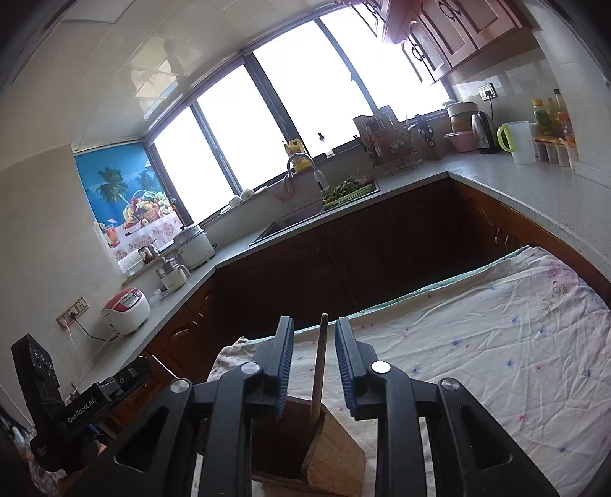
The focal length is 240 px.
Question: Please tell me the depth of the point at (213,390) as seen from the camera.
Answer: About 7.0 cm

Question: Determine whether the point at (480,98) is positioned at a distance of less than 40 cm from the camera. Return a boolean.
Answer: False

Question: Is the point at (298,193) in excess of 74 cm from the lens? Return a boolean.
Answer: True

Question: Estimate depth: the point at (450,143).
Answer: About 115.9 cm

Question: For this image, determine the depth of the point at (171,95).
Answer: About 147.7 cm

